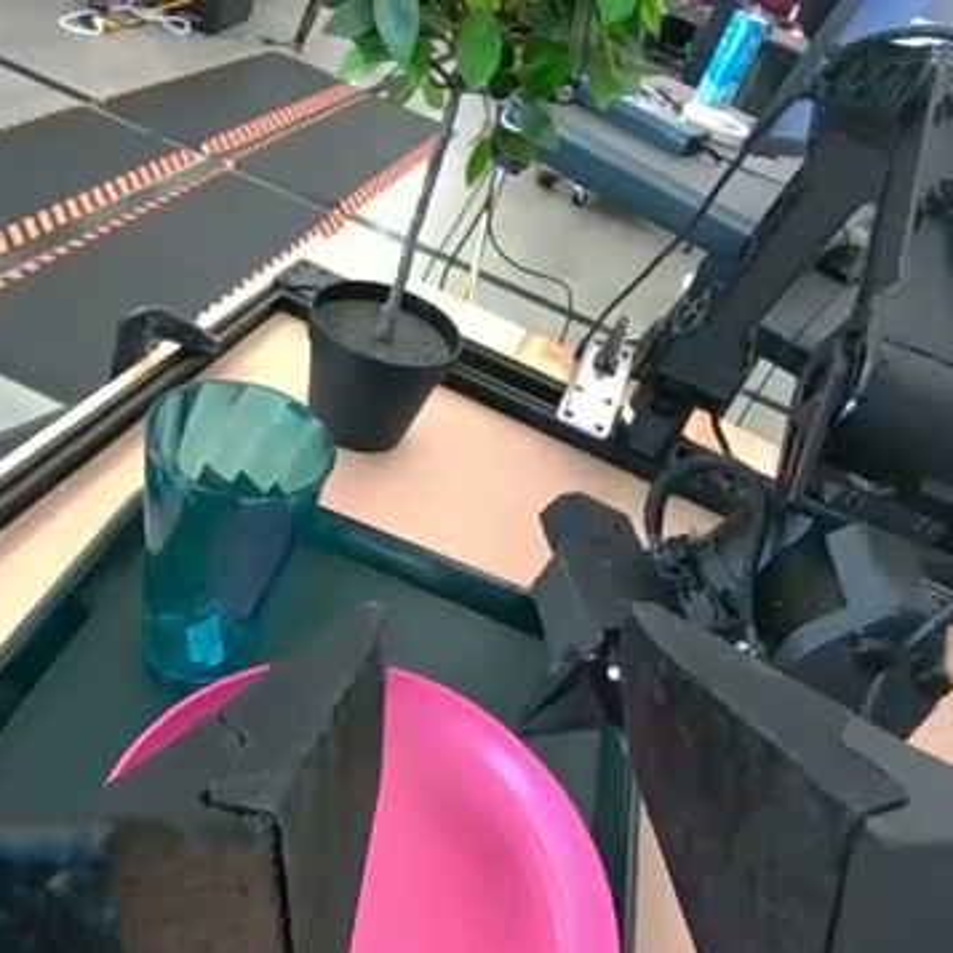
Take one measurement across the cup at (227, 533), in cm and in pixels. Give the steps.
Physical size ≈ 7.8 cm
Endpoints: (146, 532), (298, 535)
Apparent size = √((298 - 146)² + (535 - 532)²) = 152 px
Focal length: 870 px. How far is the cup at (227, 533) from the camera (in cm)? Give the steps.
Distance from the camera = focal length × physical size / apparent size = 870 × 7.8 / 152 = 44.6 cm
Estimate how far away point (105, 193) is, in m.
2.984
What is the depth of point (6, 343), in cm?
220.1
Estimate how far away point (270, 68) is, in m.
4.574
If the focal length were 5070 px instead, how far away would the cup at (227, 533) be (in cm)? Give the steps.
Distance from the camera = focal length × physical size / apparent size = 5070 × 7.8 / 152 = 260.2 cm
